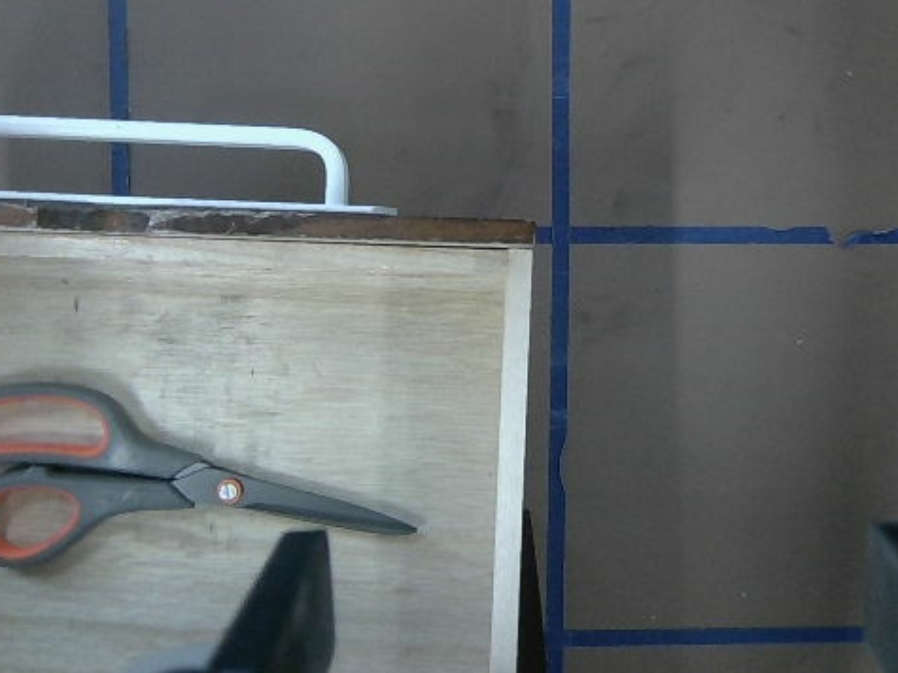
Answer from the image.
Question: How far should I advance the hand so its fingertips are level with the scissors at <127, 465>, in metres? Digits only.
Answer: 0.205

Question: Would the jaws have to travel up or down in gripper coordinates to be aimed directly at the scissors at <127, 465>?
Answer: down

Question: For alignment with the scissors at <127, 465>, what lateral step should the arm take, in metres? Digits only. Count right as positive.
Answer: -0.181

